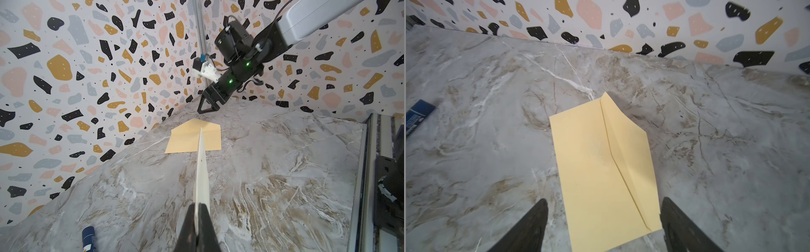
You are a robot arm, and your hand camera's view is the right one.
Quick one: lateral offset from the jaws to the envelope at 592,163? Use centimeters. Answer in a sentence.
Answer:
To be in line with the envelope at 592,163, the fingertips should slide 1.9 cm to the left.
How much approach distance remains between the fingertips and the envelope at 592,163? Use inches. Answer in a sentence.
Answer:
Ignoring sideways offset, the envelope at 592,163 is ahead of the fingertips along the approach axis by 4.7 in.
